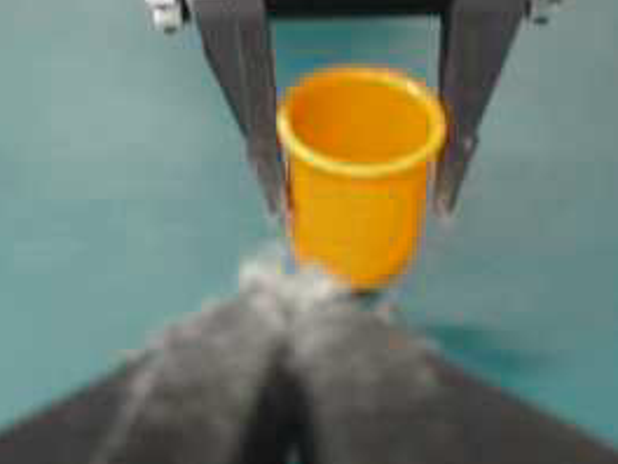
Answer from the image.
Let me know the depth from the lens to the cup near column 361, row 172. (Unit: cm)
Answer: 47.2 centimeters
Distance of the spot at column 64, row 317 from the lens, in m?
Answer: 0.546 meters
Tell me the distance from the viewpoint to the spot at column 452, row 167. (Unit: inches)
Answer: 19.4 inches
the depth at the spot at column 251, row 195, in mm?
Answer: 606 millimeters
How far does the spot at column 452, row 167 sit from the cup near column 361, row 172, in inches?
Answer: 1.4 inches
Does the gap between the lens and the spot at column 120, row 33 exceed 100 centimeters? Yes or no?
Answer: No
